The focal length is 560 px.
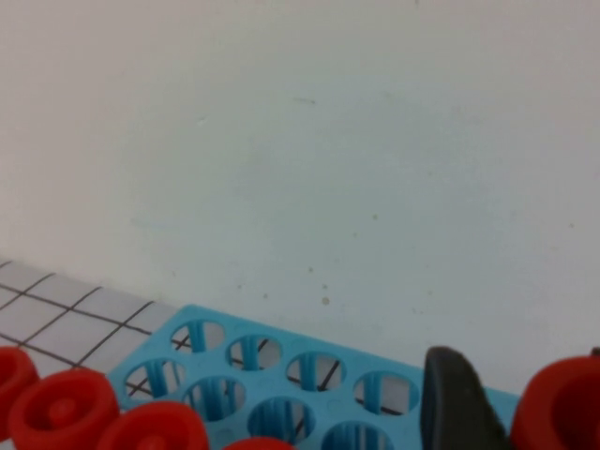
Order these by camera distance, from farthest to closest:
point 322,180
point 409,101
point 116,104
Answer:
point 116,104, point 322,180, point 409,101

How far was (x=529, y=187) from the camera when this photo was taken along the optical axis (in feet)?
0.710

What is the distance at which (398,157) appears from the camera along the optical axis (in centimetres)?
23.5

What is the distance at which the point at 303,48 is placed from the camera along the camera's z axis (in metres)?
0.234

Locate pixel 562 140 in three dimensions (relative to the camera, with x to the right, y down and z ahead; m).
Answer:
(0.096, -0.033, 0.204)

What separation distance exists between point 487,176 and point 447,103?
0.107 feet

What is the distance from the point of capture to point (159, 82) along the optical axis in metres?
0.277

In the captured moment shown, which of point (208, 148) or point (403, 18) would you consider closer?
point (403, 18)

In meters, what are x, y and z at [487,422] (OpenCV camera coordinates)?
(0.029, 0.028, 0.085)

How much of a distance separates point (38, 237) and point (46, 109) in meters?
0.103

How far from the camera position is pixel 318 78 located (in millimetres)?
236

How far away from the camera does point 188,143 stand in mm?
286

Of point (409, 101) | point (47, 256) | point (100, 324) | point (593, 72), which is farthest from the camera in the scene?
point (47, 256)

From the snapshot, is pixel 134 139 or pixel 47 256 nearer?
pixel 134 139

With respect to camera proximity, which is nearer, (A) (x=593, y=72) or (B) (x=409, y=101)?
(A) (x=593, y=72)

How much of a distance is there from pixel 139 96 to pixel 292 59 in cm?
9.1

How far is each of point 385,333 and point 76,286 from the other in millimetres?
219

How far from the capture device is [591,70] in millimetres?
191

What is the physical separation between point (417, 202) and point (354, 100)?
0.165ft

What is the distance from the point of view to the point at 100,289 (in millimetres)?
380

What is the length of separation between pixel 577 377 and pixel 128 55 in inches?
9.63

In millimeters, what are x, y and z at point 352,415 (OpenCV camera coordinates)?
(23, 72, 223)

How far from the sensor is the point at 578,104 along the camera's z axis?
0.197m
